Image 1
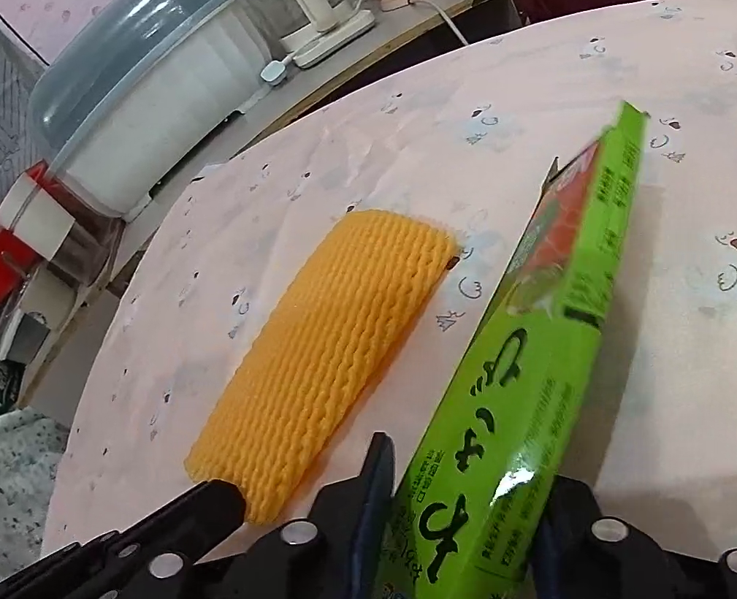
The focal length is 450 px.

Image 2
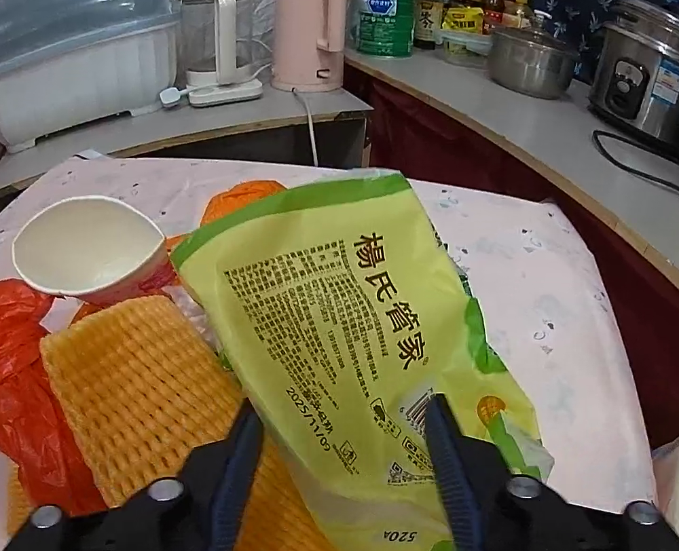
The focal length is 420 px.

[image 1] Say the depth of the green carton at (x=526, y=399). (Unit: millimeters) 86 mm
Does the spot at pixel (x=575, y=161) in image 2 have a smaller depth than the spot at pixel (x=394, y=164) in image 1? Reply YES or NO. NO
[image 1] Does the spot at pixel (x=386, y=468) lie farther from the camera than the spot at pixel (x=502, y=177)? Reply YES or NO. NO
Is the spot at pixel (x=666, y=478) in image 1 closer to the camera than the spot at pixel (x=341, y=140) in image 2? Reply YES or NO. YES
